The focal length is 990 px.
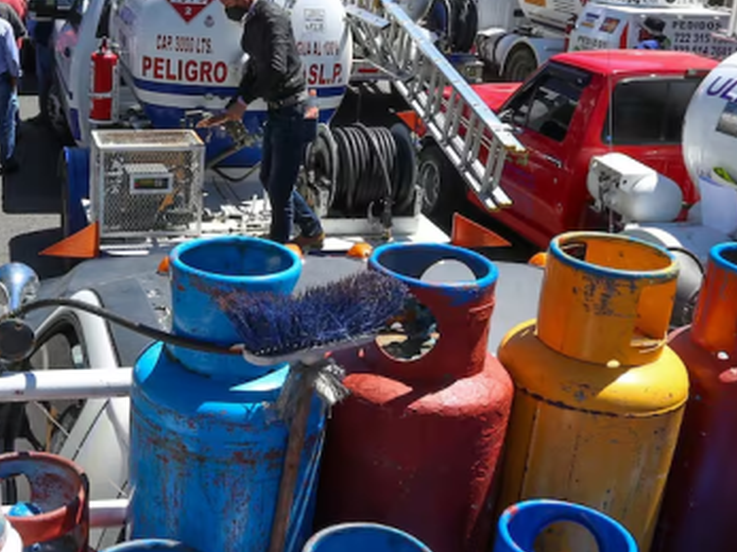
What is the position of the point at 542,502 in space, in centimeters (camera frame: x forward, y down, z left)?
(253, 54, -41)

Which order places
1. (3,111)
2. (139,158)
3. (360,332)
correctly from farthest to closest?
(3,111) → (139,158) → (360,332)

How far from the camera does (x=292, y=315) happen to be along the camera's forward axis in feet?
7.95

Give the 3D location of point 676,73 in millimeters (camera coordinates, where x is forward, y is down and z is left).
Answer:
(7689, -1570, -2309)

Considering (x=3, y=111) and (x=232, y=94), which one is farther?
(x=3, y=111)

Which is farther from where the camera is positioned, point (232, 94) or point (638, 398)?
point (232, 94)

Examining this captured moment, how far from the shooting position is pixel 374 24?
10.2 meters

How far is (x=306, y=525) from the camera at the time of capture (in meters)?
2.69

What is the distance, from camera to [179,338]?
2481mm

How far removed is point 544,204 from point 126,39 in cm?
346

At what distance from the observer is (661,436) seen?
2.65 metres

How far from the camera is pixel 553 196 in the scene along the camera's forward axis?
7670mm

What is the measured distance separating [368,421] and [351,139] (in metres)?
4.91

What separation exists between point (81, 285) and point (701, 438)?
3.26 m

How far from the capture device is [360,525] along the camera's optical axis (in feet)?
7.99

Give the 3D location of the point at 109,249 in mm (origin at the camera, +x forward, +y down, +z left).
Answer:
(6326, -183, 1712)

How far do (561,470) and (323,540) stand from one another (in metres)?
0.67

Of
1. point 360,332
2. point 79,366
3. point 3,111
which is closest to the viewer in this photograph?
point 360,332

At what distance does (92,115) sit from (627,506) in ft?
19.2

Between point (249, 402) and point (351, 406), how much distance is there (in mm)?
286

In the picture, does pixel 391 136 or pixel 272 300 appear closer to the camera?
pixel 272 300

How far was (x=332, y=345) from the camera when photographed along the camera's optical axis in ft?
7.83

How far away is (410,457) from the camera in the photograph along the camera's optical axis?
2.55m
